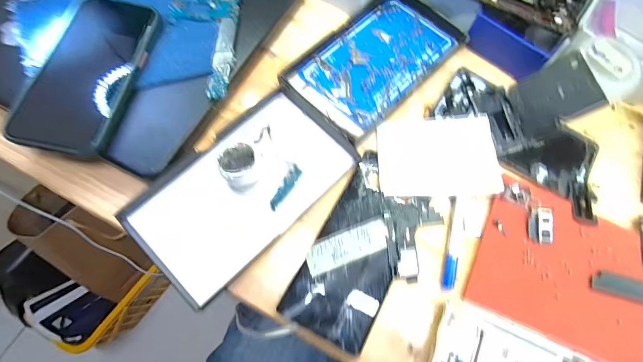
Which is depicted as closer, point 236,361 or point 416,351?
point 416,351

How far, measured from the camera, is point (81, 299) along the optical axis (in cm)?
83.4

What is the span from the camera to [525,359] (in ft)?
0.742

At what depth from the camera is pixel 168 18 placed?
31.5 cm

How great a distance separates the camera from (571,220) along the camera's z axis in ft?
0.878

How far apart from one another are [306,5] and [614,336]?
41.6cm

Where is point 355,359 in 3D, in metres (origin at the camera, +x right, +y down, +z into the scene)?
(0.026, 0.133, 0.244)

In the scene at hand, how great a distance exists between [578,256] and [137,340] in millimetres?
1337

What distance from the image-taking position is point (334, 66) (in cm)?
32.3

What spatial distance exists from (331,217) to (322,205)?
0.041ft

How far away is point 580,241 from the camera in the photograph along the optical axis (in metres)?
0.262

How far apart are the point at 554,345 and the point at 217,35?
0.381m

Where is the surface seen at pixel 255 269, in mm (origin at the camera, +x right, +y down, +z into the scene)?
(-51, 70, 265)

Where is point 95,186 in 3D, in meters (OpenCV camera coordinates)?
(-0.188, 0.004, 0.290)

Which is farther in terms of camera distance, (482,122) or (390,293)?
(482,122)

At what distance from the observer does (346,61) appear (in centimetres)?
32.4

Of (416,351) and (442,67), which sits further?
(442,67)

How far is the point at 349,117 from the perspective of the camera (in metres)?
0.303

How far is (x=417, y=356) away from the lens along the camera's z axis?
24.3 centimetres

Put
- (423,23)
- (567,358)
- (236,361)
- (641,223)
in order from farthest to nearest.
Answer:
(236,361) > (423,23) > (641,223) > (567,358)

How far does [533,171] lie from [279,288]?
0.250 metres

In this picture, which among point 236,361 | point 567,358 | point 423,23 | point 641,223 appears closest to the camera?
point 567,358

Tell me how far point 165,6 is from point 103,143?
0.146 meters
